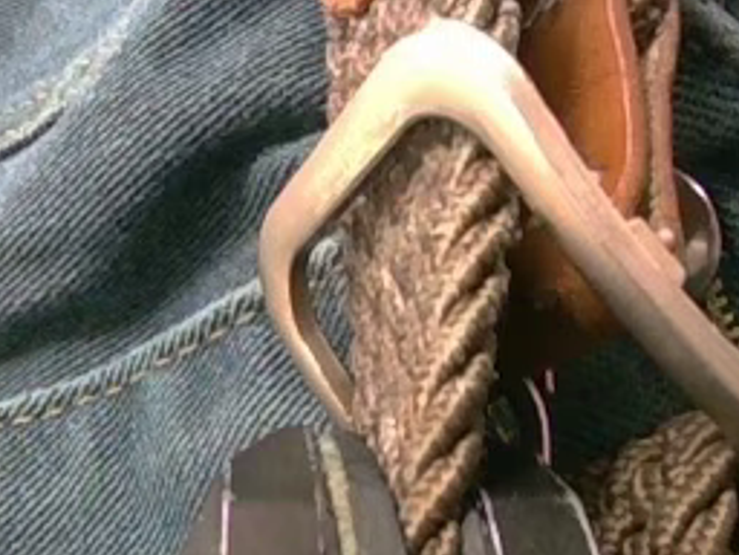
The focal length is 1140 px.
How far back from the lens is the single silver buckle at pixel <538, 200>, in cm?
7.6 cm
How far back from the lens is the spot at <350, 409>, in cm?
9.4 cm
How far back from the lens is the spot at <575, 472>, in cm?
8.3 cm
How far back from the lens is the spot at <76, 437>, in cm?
13.8 cm
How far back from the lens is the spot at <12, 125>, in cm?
19.1 cm
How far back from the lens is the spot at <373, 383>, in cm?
8.7 cm
